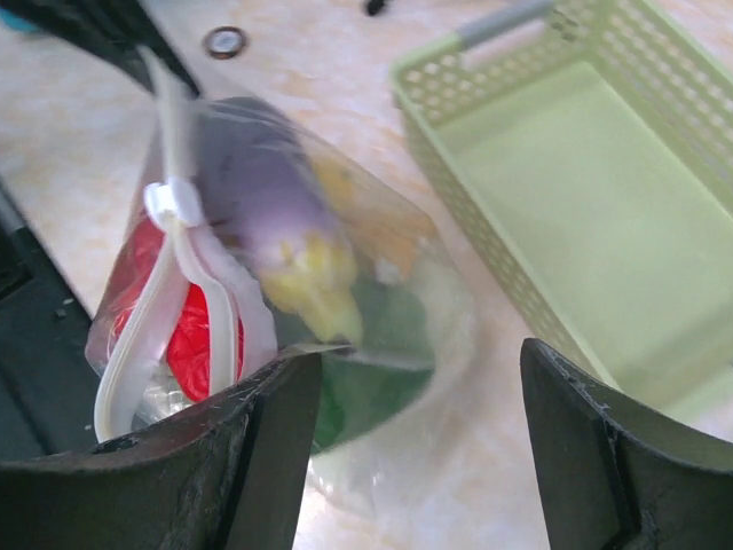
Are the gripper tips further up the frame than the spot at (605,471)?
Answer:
yes
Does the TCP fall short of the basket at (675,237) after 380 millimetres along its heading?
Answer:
no
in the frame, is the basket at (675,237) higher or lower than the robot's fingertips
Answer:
higher
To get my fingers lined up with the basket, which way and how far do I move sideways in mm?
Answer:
right: 193 millimetres
